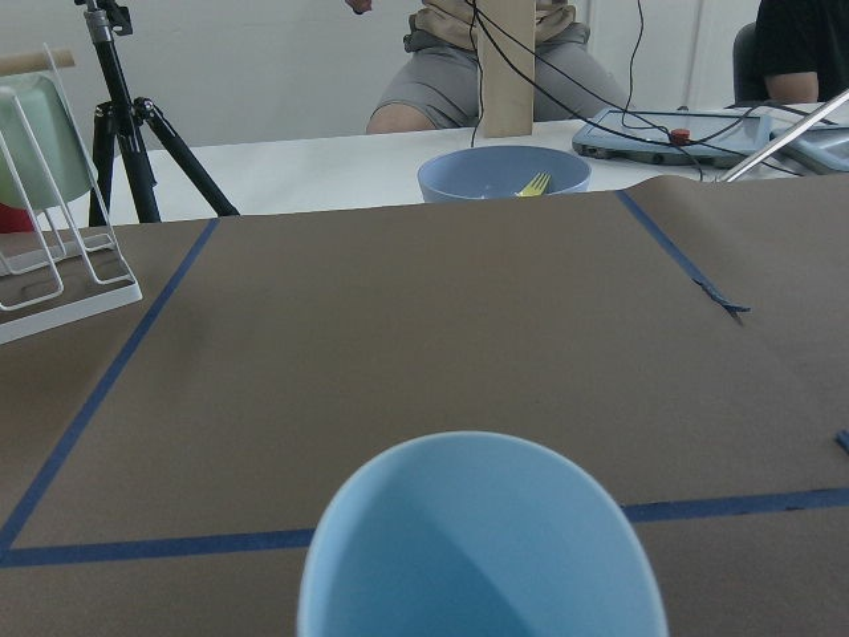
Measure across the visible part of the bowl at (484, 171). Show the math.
Actual size: about 19.6 cm
Edges: (418, 176), (589, 166)
Size in pixels = sqrt((589 - 418)^2 + (176 - 166)^2) = 171 px
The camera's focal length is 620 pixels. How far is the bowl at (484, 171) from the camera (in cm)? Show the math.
Depth = focal length * actual size / size in pixels = 620 * 19.6 / 171 = 71.1 cm
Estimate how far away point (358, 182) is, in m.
0.989
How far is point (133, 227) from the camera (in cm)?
60.3
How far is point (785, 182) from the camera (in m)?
0.602
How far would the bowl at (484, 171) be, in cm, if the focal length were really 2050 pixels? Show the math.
Depth = focal length * actual size / size in pixels = 2050 * 19.6 / 171 = 235.0 cm
